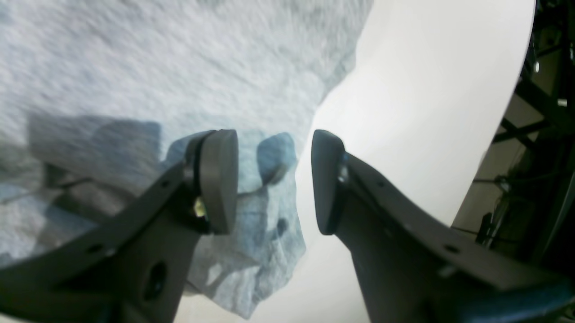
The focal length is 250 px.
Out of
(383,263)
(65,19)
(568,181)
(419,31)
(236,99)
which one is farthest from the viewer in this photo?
(568,181)

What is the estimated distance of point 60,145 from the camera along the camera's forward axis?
0.374 feet

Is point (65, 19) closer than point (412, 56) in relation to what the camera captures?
Yes

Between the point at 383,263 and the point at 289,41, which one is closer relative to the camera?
the point at 383,263

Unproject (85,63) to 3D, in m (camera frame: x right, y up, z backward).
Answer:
(-0.094, 0.046, -0.112)

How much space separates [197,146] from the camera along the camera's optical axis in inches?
3.26

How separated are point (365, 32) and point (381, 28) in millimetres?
16

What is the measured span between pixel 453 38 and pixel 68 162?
310mm

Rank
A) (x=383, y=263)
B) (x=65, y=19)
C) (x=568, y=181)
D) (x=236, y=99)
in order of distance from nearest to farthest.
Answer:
(x=383, y=263), (x=65, y=19), (x=236, y=99), (x=568, y=181)

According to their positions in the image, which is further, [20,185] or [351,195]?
[20,185]

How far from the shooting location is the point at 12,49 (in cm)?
10.1

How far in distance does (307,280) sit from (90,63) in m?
0.225

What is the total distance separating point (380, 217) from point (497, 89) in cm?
34.7

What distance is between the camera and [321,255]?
23.0cm

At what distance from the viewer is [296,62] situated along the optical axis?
0.530 feet

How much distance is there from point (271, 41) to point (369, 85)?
0.300 feet

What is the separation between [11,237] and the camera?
10.8 cm

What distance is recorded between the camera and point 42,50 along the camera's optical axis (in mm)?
105

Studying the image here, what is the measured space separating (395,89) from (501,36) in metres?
0.174

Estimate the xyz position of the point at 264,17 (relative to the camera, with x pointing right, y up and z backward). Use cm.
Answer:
(-1.4, 8.5, -14.4)

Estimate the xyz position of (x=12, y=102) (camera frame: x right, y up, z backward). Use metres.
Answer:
(-0.121, 0.026, -0.106)

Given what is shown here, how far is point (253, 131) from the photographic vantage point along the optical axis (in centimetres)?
16.0

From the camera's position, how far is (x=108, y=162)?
115 millimetres
